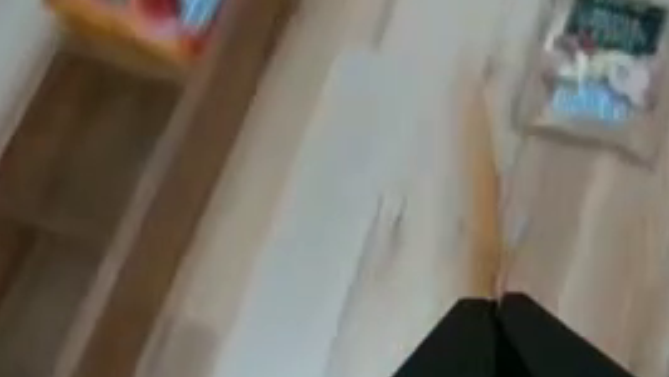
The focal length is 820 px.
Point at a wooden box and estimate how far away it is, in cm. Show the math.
Pixel: (11, 350)
Edge pixels: (17, 119), (197, 219)
Apparent size = √((197 − 17)² + (219 − 119)²) = 206 px
Physical size ≈ 8.5 cm
Distance from the camera = focal length × physical size / apparent size = 820 × 8.5 / 206 = 33.8 cm
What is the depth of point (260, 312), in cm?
35.2
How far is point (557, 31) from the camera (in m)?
0.380
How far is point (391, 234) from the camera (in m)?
0.358
